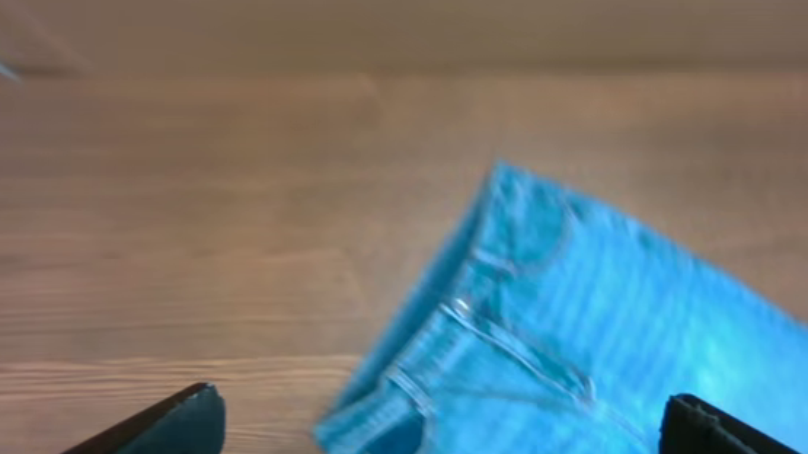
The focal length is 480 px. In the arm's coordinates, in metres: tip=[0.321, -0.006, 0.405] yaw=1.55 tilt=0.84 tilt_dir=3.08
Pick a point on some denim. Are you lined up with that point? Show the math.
Denim: at (568, 320)
Spot straight below the gripper: (424, 430)
Gap right in the image ≈ 0.156 m
Gap up in the image ≈ 0.113 m
Image right, in the arm's axes = (cos(yaw), sin(yaw)) = (cos(1.55), sin(1.55)) = (0.021, 1.000)
Image up, in the arm's axes = (-sin(yaw), cos(yaw)) = (-1.000, 0.021)
Move = gap right × image right + gap up × image up = 0.156 × (0.021, 1.000) + 0.113 × (-1.000, 0.021) = (-0.110, 0.158) m
Target = tip + move = (0.321, -0.006) + (-0.110, 0.158) = (0.211, 0.152) m
Length of the move = √((-0.110)² + 0.158²) = 0.193 m
Lined up (within 0.02 m)? 0.193 ≥ 0.02, so no
